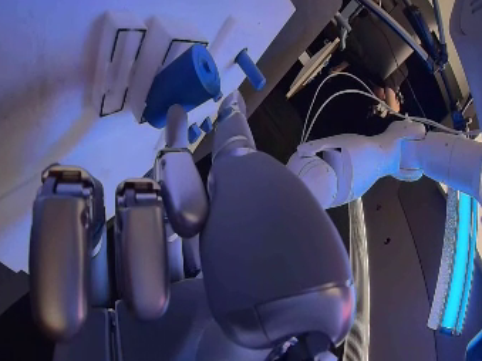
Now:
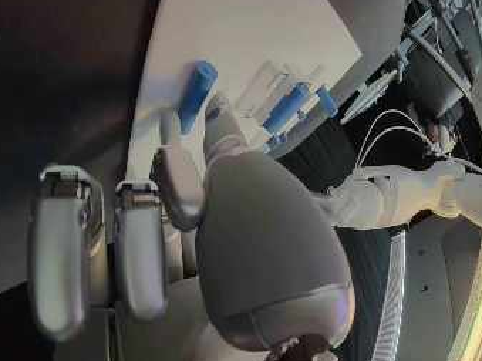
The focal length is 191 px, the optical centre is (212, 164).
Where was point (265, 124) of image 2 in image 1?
[146, 117]
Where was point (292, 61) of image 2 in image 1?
[166, 11]
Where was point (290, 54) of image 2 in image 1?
out of view
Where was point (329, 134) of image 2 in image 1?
[275, 109]
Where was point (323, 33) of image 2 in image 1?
out of view
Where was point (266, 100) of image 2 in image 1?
[129, 81]
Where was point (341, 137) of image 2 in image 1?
[288, 110]
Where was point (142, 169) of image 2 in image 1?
out of view
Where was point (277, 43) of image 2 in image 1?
out of view
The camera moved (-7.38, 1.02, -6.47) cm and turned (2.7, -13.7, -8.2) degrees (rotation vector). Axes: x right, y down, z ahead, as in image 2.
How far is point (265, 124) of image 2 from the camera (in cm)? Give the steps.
In image 1: (146, 117)
Lens distortion: too large to triangulate
Depth by eye ≈ 21.7 cm
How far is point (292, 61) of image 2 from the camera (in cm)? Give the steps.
In image 1: (166, 11)
Lens distortion: too large to triangulate
Depth by eye ≈ 17.5 cm
